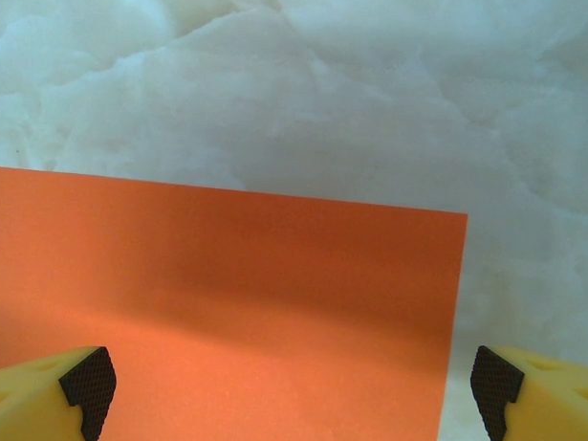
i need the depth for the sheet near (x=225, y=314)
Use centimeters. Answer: It's 11.5 cm away.
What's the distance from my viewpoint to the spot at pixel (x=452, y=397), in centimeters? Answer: It's about 10.6 cm away.
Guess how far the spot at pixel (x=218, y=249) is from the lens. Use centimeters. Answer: Roughly 11.4 cm from the viewpoint.
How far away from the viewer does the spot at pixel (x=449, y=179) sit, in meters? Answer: About 0.104 m.
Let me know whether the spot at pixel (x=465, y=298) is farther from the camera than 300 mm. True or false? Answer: false
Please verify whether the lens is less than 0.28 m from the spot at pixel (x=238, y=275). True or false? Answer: true
